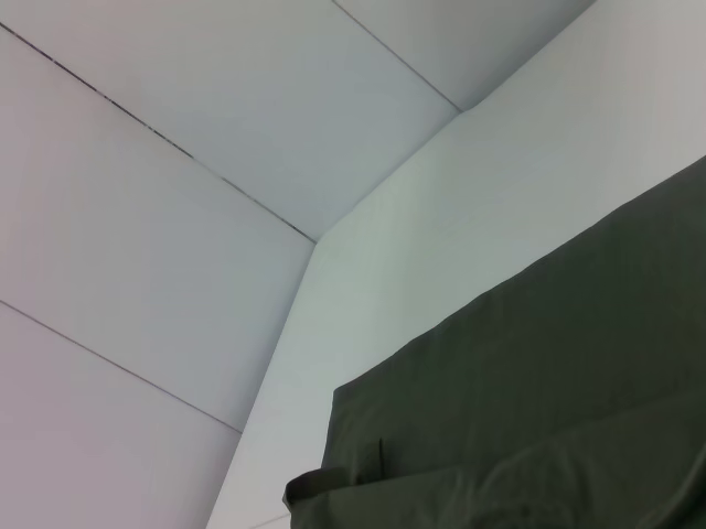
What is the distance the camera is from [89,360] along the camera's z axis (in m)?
0.943

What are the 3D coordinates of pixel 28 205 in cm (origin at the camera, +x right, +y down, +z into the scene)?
(-47.5, -8.8, 96.7)

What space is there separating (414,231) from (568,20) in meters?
0.326

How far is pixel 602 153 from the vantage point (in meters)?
0.606

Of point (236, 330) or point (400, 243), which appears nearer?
point (400, 243)

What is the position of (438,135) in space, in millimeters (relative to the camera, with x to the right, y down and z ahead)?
(119, -198, 1005)

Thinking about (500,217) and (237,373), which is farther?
(237,373)

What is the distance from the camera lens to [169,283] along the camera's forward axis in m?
1.047

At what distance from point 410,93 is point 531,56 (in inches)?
6.85

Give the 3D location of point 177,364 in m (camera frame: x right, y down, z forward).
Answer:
(-0.276, 0.147, 1.012)

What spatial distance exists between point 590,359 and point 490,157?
0.394 m

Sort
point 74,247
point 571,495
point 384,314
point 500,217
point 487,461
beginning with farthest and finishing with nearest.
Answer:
point 74,247, point 384,314, point 500,217, point 487,461, point 571,495

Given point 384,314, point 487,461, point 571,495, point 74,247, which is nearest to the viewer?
point 571,495

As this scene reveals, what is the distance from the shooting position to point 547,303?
54.3cm

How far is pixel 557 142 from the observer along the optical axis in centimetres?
68.9

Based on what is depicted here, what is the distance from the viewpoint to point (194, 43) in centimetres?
97.8

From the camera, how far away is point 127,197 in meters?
1.054

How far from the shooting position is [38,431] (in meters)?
0.873

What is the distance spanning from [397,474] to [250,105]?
65.8 centimetres

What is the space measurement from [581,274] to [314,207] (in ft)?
2.291

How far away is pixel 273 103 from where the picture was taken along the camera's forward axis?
3.368 ft

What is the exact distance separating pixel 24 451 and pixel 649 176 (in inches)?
31.13

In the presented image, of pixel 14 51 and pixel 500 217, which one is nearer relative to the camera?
pixel 500 217
